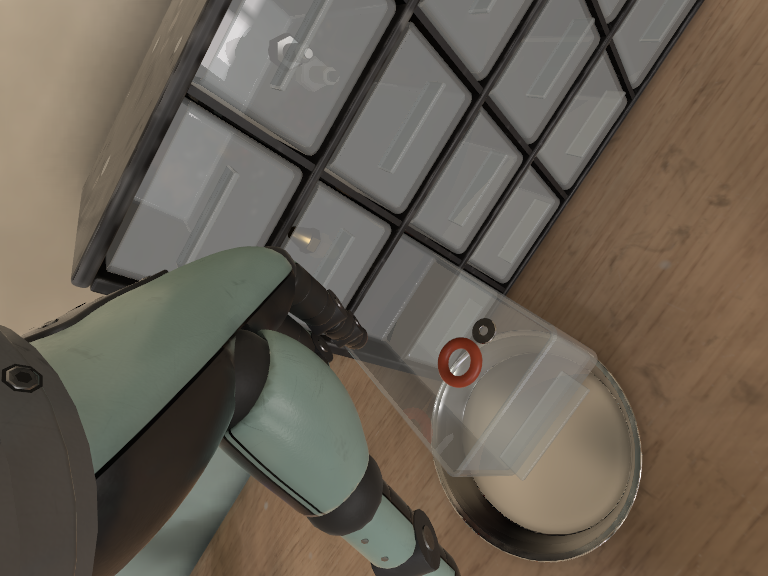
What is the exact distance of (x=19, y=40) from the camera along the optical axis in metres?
0.260

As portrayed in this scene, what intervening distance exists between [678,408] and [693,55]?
277 millimetres

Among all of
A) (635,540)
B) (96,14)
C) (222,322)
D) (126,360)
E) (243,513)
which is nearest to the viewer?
(126,360)

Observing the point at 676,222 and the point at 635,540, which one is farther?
the point at 676,222

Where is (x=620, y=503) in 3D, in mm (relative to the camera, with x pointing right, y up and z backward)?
(146, -133, -244)

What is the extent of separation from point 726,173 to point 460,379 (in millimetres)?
236

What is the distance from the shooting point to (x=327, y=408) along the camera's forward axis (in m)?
0.092

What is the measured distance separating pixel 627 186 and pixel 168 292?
0.351 meters

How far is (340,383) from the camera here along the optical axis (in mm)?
101

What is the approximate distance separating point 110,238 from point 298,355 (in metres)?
0.140

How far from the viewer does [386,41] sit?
205 millimetres

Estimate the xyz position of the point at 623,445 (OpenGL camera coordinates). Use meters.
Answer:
(0.157, -0.103, -0.259)

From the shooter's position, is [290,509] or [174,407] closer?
[174,407]

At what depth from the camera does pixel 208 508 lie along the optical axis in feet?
1.776

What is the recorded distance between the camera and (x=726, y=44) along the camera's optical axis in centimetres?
30.4

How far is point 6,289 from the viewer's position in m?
0.315

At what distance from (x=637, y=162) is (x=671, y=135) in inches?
1.12

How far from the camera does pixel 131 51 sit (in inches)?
11.46

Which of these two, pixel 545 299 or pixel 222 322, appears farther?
pixel 545 299

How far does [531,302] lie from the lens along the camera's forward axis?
0.347m

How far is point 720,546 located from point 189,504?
1.810 feet

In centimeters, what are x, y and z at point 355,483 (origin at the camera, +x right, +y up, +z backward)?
(-0.7, -4.9, -9.9)

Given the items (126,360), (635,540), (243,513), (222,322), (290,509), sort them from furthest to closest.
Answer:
(243,513) → (290,509) → (635,540) → (222,322) → (126,360)
